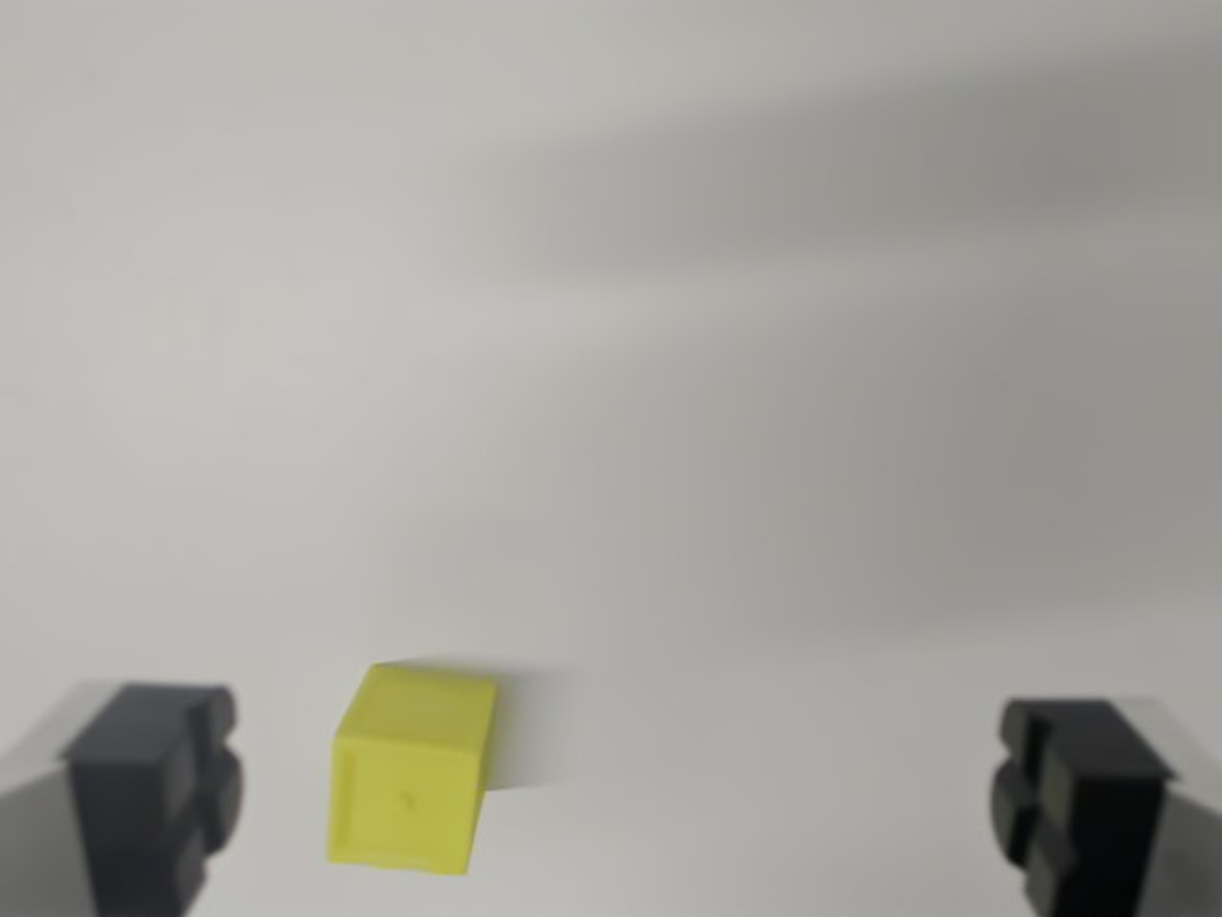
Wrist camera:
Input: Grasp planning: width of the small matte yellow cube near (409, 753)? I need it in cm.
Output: 5.5 cm
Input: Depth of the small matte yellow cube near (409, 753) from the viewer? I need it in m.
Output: 0.353 m
